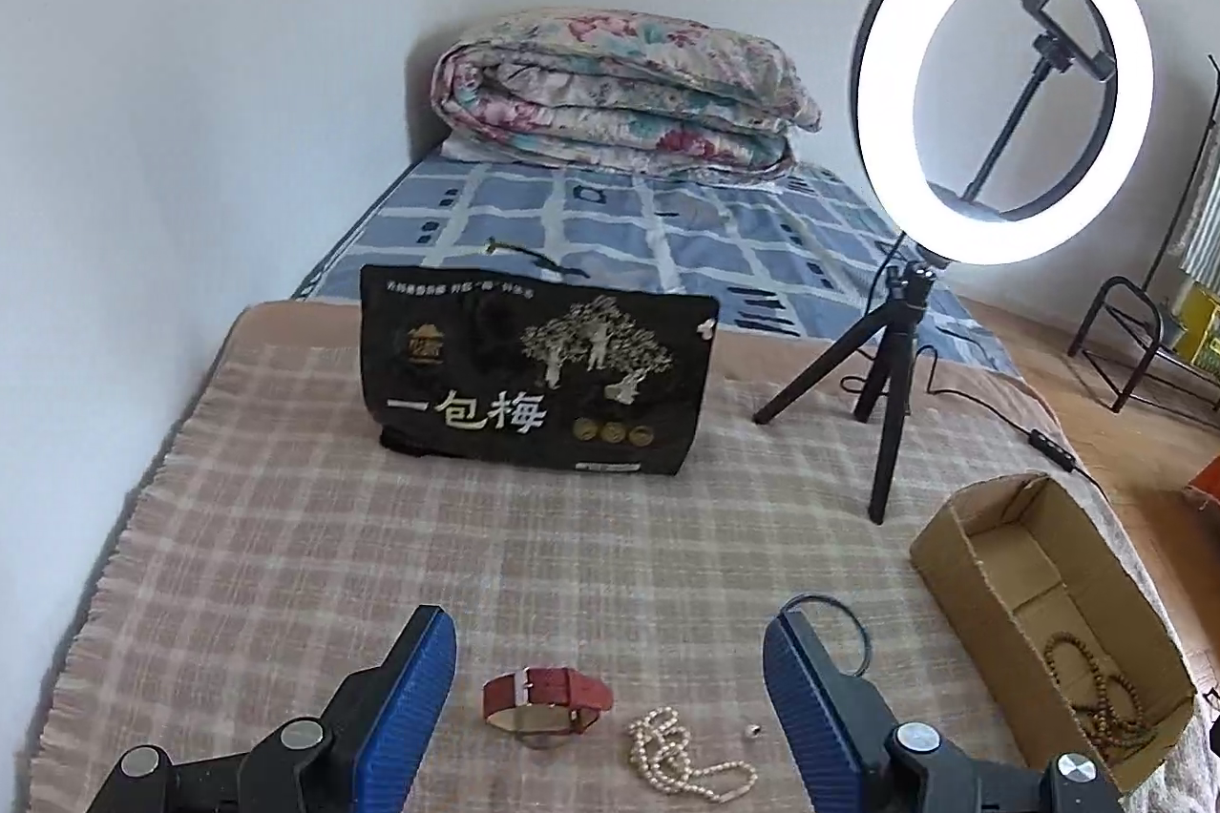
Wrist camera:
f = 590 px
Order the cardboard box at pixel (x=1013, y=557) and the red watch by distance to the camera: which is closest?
The red watch

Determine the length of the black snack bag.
About 23.4 cm

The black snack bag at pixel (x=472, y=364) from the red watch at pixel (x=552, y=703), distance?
About 22.7 cm

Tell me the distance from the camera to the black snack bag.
About 38.2 cm

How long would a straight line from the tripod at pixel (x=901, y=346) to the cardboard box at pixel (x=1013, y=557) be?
About 21.4 cm

